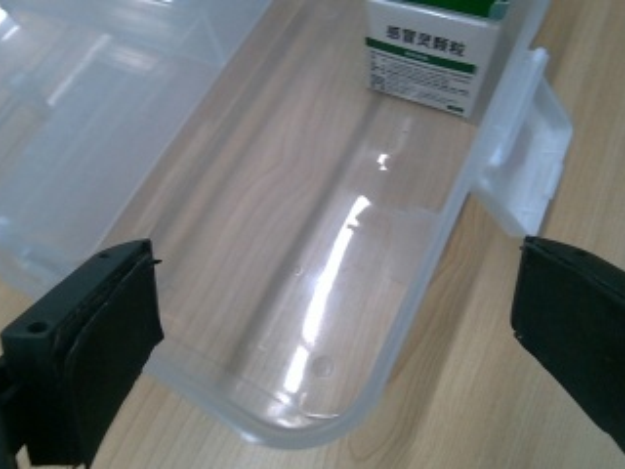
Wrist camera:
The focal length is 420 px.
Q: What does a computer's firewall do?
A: Filters network traffic
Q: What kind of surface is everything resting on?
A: Everything is resting on a light brown surface with a wood-grain look.
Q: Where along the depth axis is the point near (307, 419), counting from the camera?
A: 22.9 centimeters
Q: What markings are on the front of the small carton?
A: It has dark Chinese characters, a green stripe and smaller lines of print on a white background.
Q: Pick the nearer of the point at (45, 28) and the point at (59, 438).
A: the point at (59, 438)
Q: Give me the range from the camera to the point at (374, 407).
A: 22.4 centimeters
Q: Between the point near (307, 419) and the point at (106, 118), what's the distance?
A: 27.7 centimeters
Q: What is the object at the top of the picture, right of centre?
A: A white and green box
